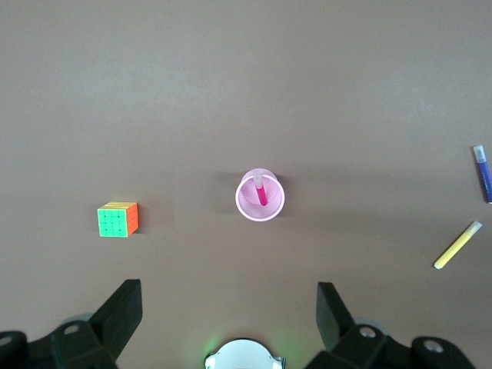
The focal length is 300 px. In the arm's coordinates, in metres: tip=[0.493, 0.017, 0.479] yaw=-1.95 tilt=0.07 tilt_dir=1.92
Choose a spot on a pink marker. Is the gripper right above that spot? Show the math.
Pink marker: at (257, 177)
Going straight down, the gripper lands at: (255, 186)
Gap right in the picture ≈ 0.005 m
Gap up in the picture ≈ 0.026 m
Picture right, in the arm's axes = (cos(yaw), sin(yaw)) = (cos(-1.95), sin(-1.95)) = (-0.370, -0.929)
Picture up, in the arm's axes = (-sin(yaw), cos(yaw)) = (0.929, -0.370)
Move = gap right × picture right + gap up × picture up = 0.005 × (-0.370, -0.929) + 0.026 × (0.929, -0.370) = (0.022, -0.014) m
New position = tip + move = (0.493, 0.017) + (0.022, -0.014) = (0.515, 0.003) m
Distance to move = √(0.022² + (-0.014)²) = 0.026 m
Lined up (within 0.02 m)? 0.026 ≥ 0.02, so no
